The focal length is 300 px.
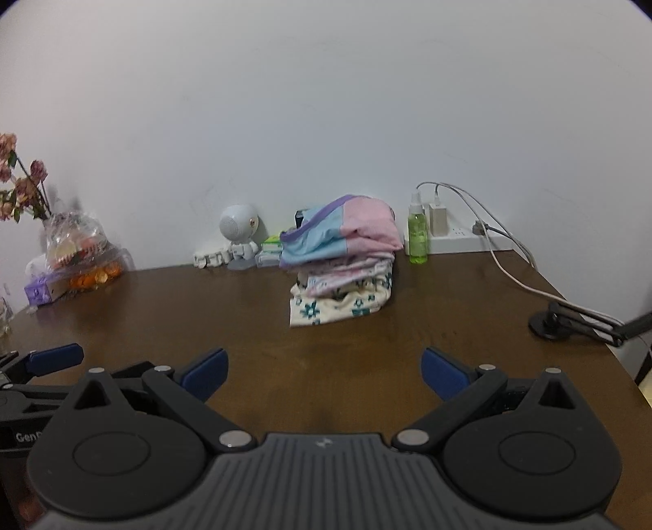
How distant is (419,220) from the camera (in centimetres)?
46.0

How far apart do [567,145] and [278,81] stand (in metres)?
0.547

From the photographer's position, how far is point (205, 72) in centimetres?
48.4

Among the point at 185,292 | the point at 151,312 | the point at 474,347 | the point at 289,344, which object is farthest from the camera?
the point at 185,292

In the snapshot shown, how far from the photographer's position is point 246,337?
35.4cm

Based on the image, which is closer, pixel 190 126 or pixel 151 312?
pixel 151 312

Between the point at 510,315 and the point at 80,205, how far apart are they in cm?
104.1

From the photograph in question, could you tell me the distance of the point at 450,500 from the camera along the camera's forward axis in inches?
1.45

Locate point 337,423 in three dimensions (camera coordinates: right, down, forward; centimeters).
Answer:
(0.9, 11.6, 21.9)

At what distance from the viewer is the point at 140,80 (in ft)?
1.649

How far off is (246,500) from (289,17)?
0.640 meters

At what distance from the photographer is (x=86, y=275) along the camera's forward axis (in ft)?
1.993

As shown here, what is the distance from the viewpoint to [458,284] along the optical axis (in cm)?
39.4

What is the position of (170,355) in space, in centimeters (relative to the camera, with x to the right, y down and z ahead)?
(-19.3, 10.0, 33.4)

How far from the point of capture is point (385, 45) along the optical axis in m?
0.408

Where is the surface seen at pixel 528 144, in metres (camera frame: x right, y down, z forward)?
(0.354, -0.228, 0.407)

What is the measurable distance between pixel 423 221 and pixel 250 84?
1.349 feet

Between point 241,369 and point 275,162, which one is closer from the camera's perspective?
point 241,369

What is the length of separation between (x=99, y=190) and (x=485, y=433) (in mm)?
919

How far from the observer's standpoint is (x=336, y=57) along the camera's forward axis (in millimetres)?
438

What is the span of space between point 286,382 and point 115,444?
9.37 inches

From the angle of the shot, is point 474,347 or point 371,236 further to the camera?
point 371,236

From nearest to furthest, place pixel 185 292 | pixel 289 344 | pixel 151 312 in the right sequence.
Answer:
pixel 289 344 → pixel 151 312 → pixel 185 292
